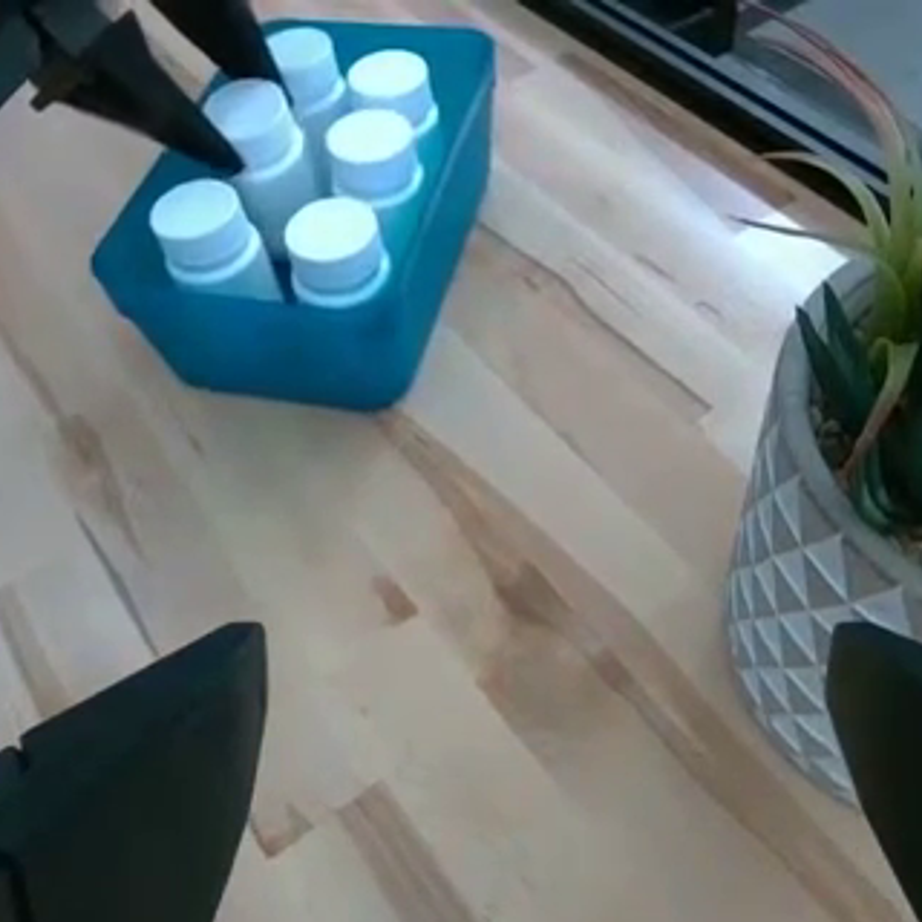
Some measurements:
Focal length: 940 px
Q1. Suppose I mirror this picture across its vertical axis. Would the bottle near column 203, row 229 then appear on the left or right?
A1. right

Q2. Would the plant pot near column 822, row 574 have to move leftward in the picture to reach its centre?
A2. yes

